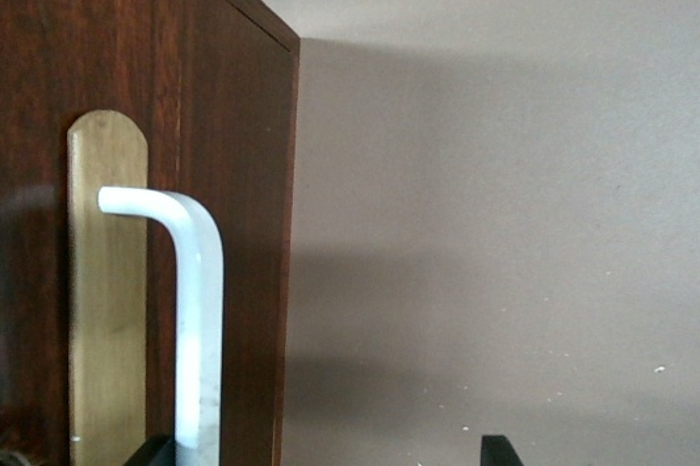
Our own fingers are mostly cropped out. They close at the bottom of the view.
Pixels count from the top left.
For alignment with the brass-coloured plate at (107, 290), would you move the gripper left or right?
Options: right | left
left
